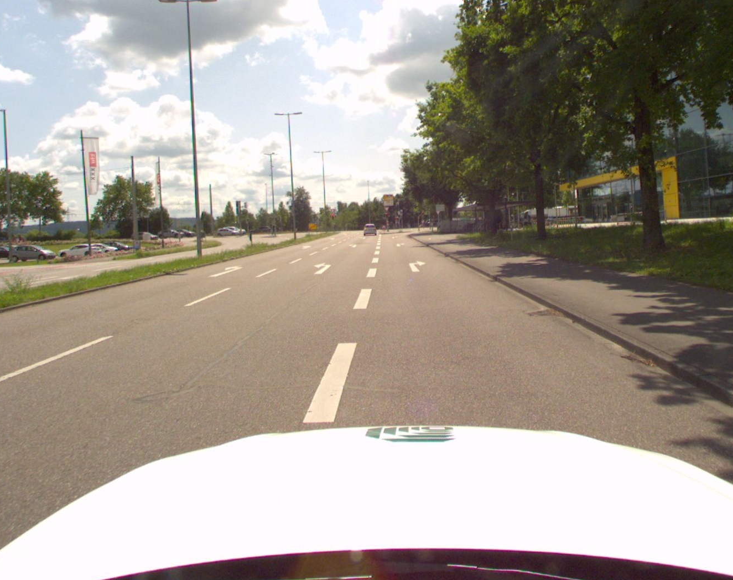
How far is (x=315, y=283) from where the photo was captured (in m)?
15.1

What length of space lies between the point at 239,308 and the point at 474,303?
4589mm

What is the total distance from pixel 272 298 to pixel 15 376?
19.7ft

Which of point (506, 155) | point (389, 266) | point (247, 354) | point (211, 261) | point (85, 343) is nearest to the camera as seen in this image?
point (247, 354)

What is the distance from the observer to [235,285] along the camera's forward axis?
49.9 feet

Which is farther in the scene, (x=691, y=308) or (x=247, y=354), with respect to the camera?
(x=691, y=308)

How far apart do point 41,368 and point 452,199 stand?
55.6 metres

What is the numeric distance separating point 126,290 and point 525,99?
1255 centimetres

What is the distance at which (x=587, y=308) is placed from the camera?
334 inches

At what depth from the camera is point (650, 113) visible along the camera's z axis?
16231 millimetres

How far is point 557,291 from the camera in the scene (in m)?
10.6

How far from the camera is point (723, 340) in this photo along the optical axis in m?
5.82

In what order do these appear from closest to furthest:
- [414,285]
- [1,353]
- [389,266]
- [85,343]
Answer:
[1,353] < [85,343] < [414,285] < [389,266]

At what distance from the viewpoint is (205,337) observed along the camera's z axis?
817 centimetres

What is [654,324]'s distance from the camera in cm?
692

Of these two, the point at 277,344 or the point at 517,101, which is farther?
the point at 517,101

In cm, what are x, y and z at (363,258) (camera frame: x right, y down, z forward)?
(-10, -154, 2550)

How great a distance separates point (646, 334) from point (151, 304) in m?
9.59

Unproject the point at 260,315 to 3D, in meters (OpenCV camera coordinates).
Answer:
(-1.89, 0.41, 9.96)

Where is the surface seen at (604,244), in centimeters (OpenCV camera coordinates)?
(902, -170, 1973)

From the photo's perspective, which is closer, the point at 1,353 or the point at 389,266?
the point at 1,353

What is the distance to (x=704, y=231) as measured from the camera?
18678mm

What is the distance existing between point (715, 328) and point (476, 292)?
5892 millimetres
